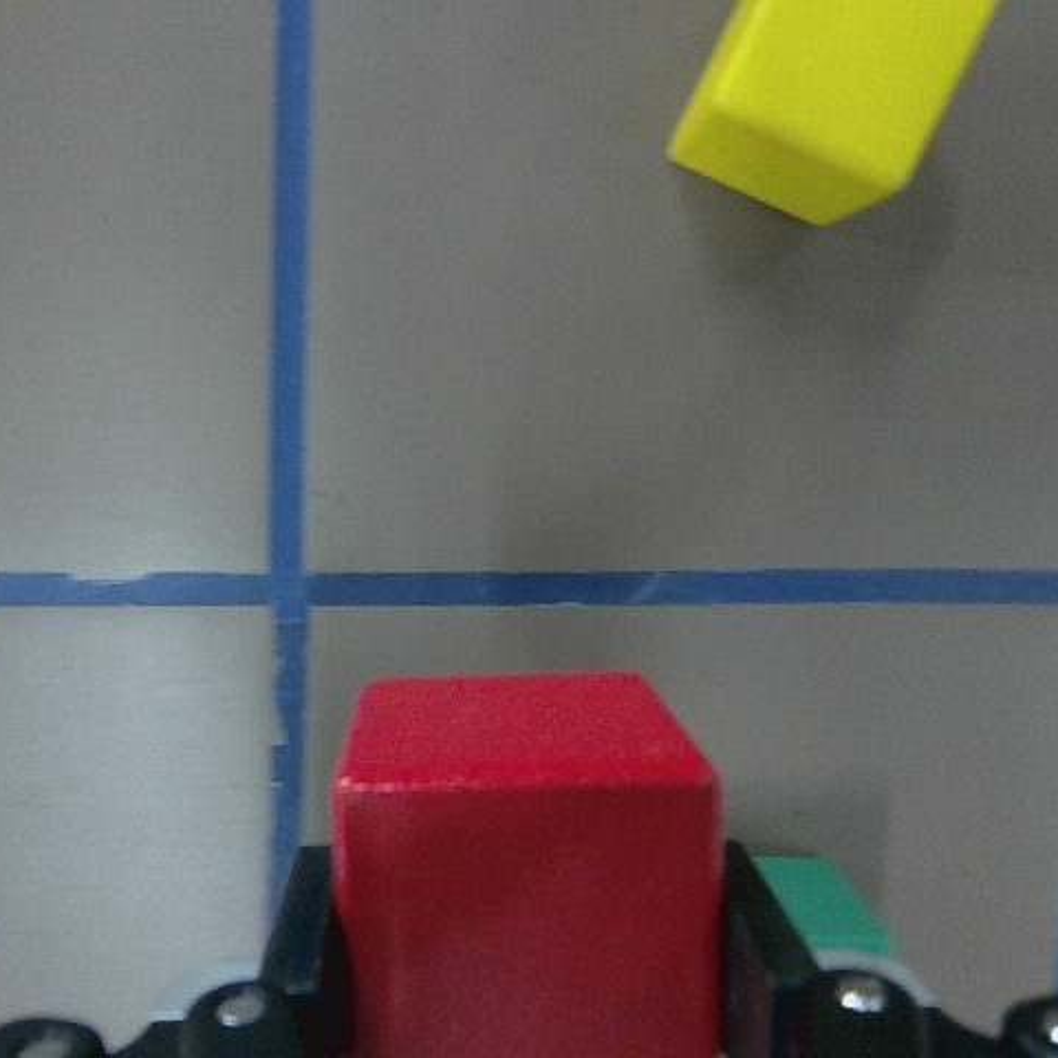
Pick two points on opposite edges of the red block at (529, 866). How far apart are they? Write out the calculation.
Actual span ≈ 5.1 cm
Opposite edges: (336, 866), (721, 866)
Apparent span = 721 - 336 = 385 px
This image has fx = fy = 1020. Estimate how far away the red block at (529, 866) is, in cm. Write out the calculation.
Distance from the camera = focal length * actual span / apparent span = 1020 * 5.1 / 385 = 13.5 cm
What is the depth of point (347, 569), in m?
0.297
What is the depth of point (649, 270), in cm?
28.7
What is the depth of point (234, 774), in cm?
30.5
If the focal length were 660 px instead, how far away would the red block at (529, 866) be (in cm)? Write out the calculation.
Distance from the camera = focal length * actual span / apparent span = 660 * 5.1 / 385 = 8.7 cm
